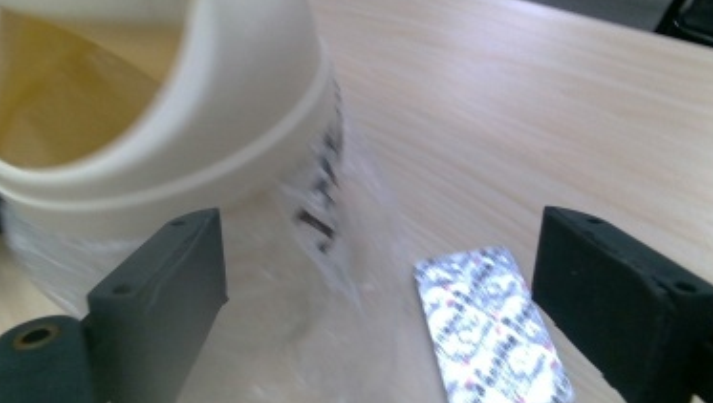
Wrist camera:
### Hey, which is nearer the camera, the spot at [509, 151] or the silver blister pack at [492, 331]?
silver blister pack at [492, 331]

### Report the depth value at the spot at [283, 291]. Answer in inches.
6.9

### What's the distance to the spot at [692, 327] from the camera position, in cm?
6.4

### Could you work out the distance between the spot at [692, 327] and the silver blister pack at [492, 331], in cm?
15.7

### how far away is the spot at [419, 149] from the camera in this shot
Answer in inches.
12.2

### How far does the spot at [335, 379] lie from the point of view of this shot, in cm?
19.4

